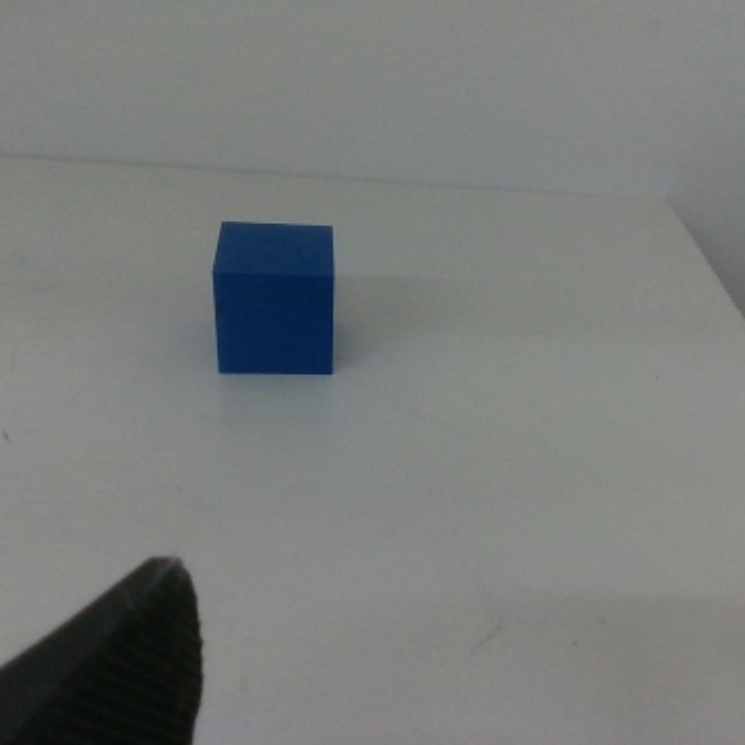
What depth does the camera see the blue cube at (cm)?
41.9 cm
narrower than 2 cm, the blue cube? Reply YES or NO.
NO
